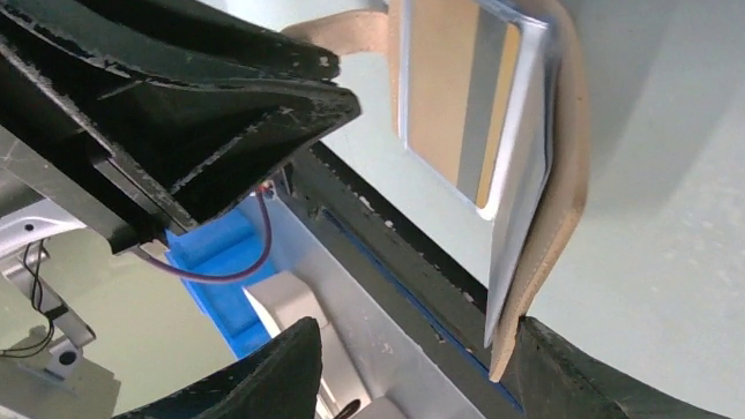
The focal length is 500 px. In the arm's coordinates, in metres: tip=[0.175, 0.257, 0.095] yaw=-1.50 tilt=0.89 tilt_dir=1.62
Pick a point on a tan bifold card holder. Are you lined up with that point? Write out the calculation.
Tan bifold card holder: at (485, 61)
Where the gripper would land if lowered vertically: (593, 203)
Gap right in the image ≈ -0.050 m
Gap up in the image ≈ 0.038 m
Image right, in the arm's axes = (cos(yaw), sin(yaw)) = (cos(-1.50), sin(-1.50)) = (0.071, -0.997)
Image up, in the arm's axes = (-sin(yaw), cos(yaw)) = (0.997, 0.071)
Move = gap right · image right + gap up · image up = -0.050 · (0.071, -0.997) + 0.038 · (0.997, 0.071) = (0.034, 0.053) m
New position = tip + move = (0.175, 0.257) + (0.034, 0.053) = (0.209, 0.310) m
Distance to move = √(0.034² + 0.053²) = 0.063 m
Lined up (within 0.02 m)? 0.063 ≥ 0.02, so no
